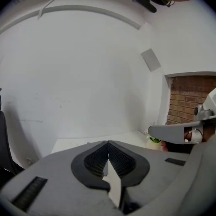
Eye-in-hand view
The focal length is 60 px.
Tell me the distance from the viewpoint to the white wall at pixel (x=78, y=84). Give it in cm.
41.9 cm

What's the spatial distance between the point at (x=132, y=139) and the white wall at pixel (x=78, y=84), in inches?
25.3 in

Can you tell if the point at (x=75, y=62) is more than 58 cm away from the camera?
no

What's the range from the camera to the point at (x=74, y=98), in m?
0.425 m

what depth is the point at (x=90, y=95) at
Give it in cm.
46.1 cm

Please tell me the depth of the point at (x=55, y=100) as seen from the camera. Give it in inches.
14.9 in

